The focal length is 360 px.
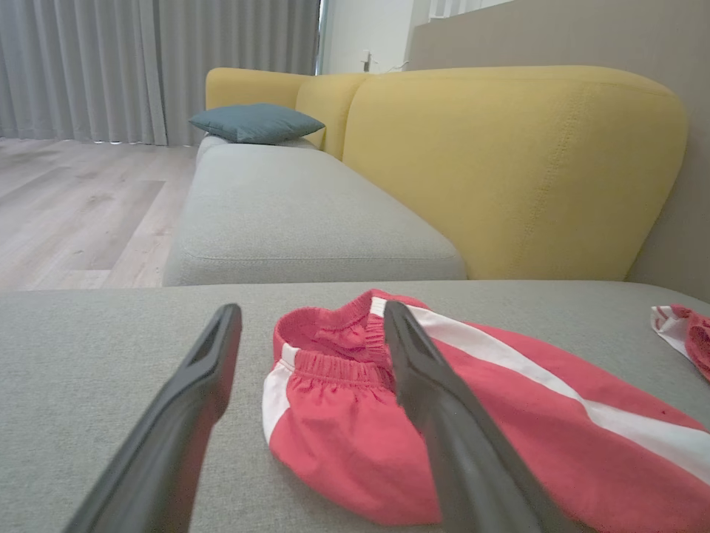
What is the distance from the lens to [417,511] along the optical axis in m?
0.18

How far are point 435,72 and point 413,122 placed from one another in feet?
0.55

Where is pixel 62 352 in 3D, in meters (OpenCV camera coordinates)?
(-0.244, 0.072, 0.268)

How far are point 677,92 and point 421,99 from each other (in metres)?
0.52

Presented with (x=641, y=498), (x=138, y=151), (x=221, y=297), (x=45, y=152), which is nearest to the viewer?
(x=641, y=498)

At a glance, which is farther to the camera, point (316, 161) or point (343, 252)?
point (316, 161)

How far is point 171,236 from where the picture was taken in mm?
1407

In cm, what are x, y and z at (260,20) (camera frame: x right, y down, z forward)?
(-82.5, -216.7, 314.3)

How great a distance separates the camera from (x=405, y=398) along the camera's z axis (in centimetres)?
8.7

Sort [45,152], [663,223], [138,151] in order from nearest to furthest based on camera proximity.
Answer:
[663,223], [45,152], [138,151]

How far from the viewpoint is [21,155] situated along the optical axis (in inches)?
91.07

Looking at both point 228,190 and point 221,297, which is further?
point 228,190

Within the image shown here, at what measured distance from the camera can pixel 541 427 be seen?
21.2cm

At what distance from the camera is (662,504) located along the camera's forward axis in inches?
7.63

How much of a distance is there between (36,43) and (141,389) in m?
3.92

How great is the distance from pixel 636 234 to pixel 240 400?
787 millimetres

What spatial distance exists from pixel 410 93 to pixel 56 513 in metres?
1.15

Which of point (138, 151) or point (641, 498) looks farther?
point (138, 151)

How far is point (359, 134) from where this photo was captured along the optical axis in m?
1.43

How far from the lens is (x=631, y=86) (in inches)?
24.34

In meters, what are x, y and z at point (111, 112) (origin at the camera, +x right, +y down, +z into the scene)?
(-2.164, -1.388, 2.998)

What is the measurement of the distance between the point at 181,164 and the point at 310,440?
9.419 feet

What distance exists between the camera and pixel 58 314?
32.0 cm
